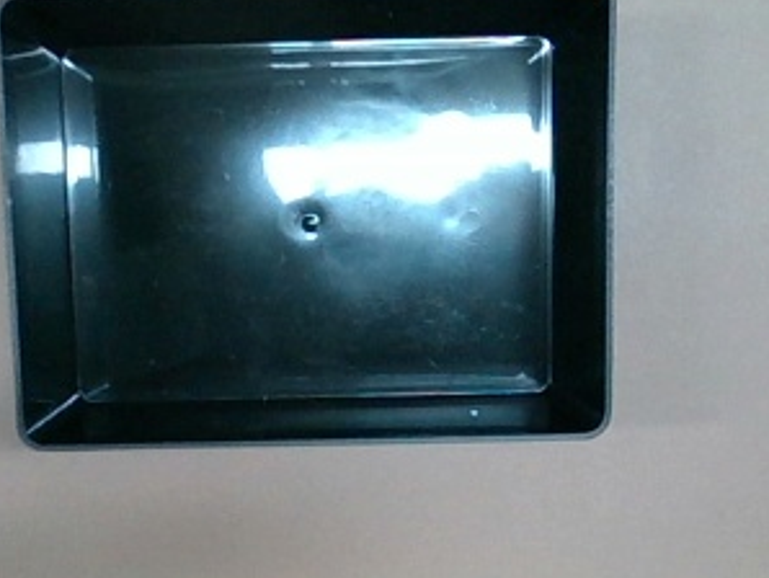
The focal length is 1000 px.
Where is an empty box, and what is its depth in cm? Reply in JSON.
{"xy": [587, 199], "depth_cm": 56.4}
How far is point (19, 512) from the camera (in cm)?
65.4
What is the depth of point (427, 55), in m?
0.603
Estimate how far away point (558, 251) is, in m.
0.607
